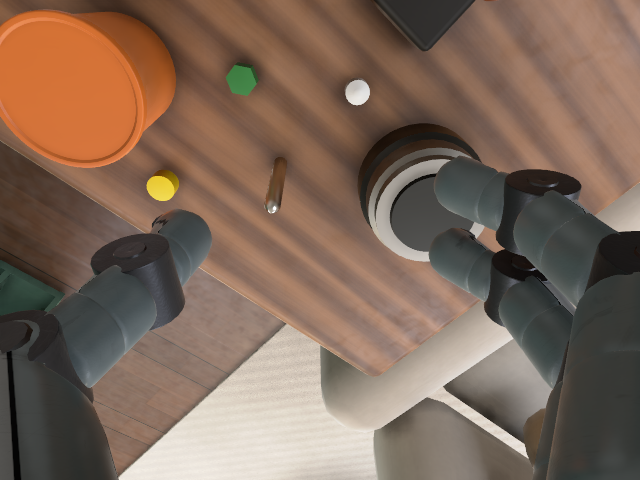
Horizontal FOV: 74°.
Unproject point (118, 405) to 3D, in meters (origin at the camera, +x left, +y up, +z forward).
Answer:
(0.896, -0.736, 1.891)

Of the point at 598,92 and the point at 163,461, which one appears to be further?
the point at 163,461

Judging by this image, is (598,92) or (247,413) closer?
(598,92)

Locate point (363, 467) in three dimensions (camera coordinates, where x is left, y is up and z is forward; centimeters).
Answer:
(-21.7, -113.5, 212.2)

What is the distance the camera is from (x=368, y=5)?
422 mm

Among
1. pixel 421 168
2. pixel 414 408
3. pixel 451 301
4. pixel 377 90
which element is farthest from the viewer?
pixel 414 408

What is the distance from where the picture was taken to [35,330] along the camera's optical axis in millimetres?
79

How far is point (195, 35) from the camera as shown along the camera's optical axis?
43.4 centimetres

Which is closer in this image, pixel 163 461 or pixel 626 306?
pixel 626 306

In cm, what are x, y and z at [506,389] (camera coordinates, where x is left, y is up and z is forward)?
(-44.2, -35.5, 100.8)

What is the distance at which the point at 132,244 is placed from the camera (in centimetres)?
10.6

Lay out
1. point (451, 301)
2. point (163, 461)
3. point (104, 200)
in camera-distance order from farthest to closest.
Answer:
1. point (163, 461)
2. point (451, 301)
3. point (104, 200)

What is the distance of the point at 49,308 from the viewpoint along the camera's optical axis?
1489mm

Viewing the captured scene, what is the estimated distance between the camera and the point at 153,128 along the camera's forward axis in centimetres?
48.2

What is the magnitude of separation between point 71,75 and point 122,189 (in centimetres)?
19.6

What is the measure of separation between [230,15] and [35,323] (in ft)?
1.382

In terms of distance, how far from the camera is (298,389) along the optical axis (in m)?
1.825

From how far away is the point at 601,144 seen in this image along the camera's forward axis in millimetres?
498

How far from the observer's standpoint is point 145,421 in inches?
76.74

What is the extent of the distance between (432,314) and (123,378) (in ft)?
5.302

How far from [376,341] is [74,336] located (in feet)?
1.975

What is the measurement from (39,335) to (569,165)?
1.862 ft

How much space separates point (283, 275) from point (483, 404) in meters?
0.741
